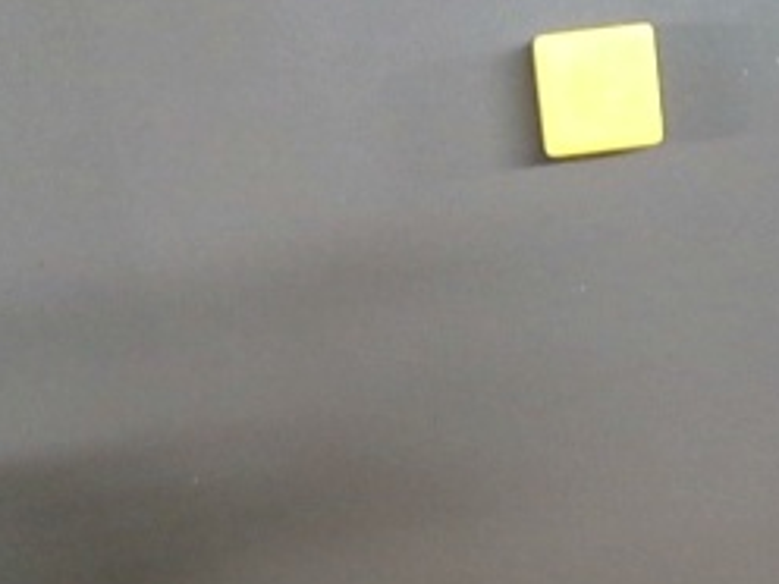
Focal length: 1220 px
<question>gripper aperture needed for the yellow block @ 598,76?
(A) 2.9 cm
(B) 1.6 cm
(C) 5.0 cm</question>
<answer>C</answer>
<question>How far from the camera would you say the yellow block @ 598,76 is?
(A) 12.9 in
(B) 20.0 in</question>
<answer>B</answer>
